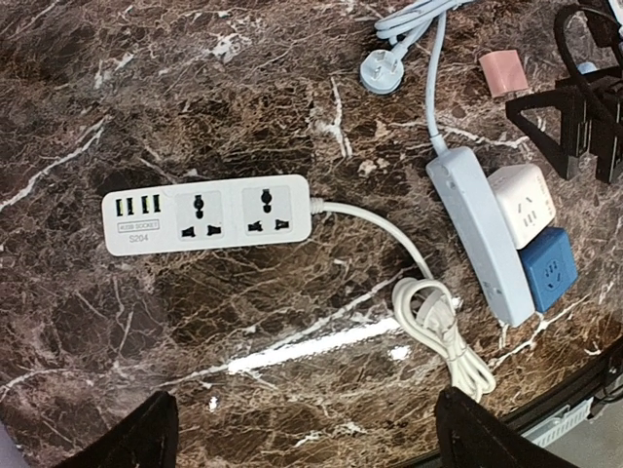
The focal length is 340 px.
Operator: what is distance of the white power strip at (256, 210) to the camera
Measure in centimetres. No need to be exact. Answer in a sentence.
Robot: Along the camera's viewing axis, the white power strip at (256, 210) is 24 cm out.
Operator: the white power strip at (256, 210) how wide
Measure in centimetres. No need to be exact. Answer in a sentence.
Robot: For the white power strip at (256, 210), the width is 5 cm.
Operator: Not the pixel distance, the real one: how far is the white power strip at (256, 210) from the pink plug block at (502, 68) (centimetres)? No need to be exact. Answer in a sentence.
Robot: The vector from the white power strip at (256, 210) to the pink plug block at (502, 68) has a length of 27 cm.
